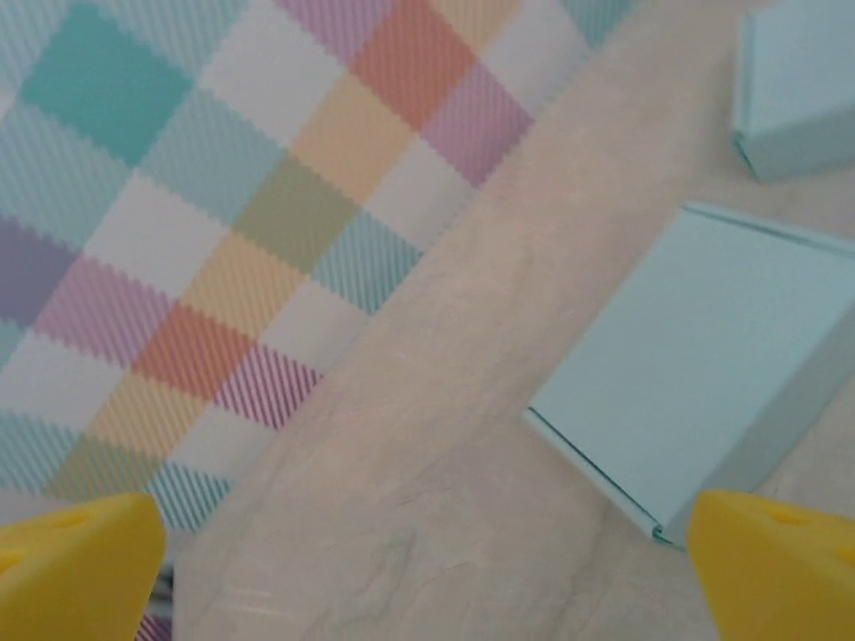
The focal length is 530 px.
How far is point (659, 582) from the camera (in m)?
0.252
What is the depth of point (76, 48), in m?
0.377
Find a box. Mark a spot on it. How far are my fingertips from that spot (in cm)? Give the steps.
Where the fingertips would meet: pixel (424, 520), depth ≈ 9.3 cm
Box: pixel (719, 350), depth ≈ 24.0 cm
Ahead = object depth - fingertip depth = 24.0 - 9.3 = 14.7 cm
Right of the fingertips ≈ 13.7 cm
Down from the fingertips ≈ -2.2 cm
Total distance = √(ahead² + right² + down²) = √(14.7² + 13.7² + (-2.2)²) = 20.2 cm
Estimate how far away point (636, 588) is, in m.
0.257
